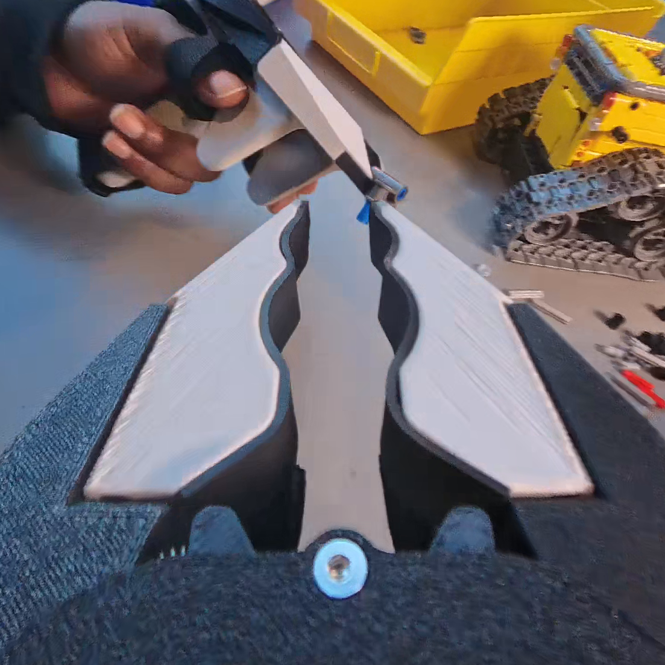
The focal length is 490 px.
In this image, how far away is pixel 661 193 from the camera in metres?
0.279

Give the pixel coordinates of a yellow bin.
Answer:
[456,14]

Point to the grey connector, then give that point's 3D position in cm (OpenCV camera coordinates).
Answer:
(384, 182), at (2.0, -5.6, 16.8)

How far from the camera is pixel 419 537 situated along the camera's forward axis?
207 millimetres

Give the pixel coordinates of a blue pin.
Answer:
[363, 213]

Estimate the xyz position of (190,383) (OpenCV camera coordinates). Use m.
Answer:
(-0.022, 0.007, 0.081)

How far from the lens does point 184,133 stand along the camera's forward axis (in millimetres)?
226

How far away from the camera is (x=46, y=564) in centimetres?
6.2

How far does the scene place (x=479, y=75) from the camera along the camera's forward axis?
1.150 ft

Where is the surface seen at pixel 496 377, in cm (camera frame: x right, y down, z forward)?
(2.7, 0.6, 8.1)

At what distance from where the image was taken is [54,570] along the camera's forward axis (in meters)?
0.061

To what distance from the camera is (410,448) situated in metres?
0.074

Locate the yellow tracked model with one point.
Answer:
(644, 114)

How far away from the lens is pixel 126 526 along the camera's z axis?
0.065 meters
